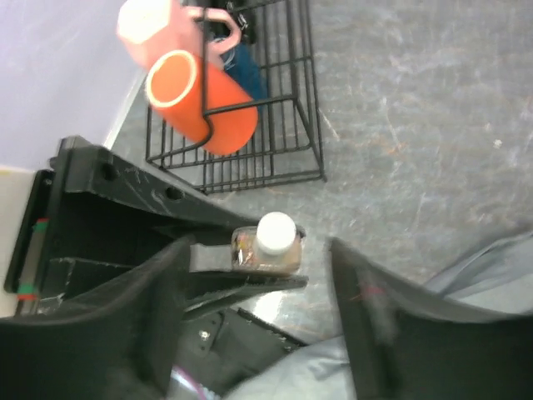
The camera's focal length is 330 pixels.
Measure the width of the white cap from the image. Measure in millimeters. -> 17 millimetres.
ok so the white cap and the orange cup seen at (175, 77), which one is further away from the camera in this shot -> The orange cup.
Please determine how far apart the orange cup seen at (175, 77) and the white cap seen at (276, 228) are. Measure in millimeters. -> 224 millimetres.
